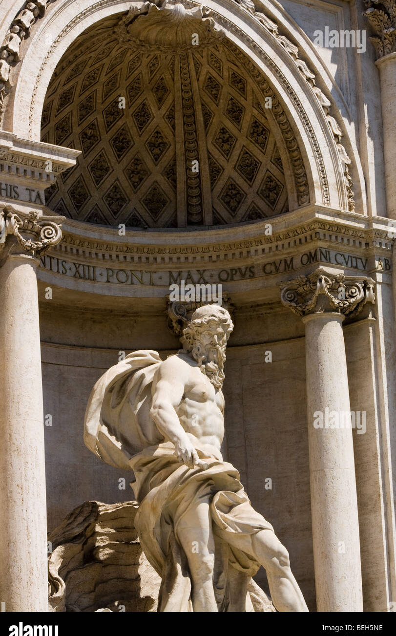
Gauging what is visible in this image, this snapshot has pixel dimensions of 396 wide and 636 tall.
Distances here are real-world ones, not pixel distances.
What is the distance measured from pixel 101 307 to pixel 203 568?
17.4 feet

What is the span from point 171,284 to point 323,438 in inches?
115

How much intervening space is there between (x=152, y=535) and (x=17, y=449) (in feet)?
5.38

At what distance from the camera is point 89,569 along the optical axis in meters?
19.2

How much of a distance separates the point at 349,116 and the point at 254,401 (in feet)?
12.7

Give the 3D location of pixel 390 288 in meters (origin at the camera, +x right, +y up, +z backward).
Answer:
(2.42, 0.37, -21.22)

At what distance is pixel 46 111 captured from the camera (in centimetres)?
2085

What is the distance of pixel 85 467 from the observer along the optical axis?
2100cm

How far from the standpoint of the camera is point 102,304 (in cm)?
2131

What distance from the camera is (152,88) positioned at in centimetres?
2167

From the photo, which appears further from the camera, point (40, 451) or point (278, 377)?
point (278, 377)

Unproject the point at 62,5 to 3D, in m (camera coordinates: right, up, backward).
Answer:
(-1.55, 3.57, -19.24)

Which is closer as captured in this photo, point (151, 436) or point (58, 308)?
point (151, 436)

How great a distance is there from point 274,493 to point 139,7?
6.34 m

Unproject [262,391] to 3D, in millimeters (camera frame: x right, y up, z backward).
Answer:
(837, -954, -21924)

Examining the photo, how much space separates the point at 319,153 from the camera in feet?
68.9

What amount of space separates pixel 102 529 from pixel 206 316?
3038mm

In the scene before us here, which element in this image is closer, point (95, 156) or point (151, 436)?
point (151, 436)

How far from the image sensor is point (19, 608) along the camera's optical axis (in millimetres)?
16781

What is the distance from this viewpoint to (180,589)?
16955 mm

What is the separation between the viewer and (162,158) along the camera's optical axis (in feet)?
72.5
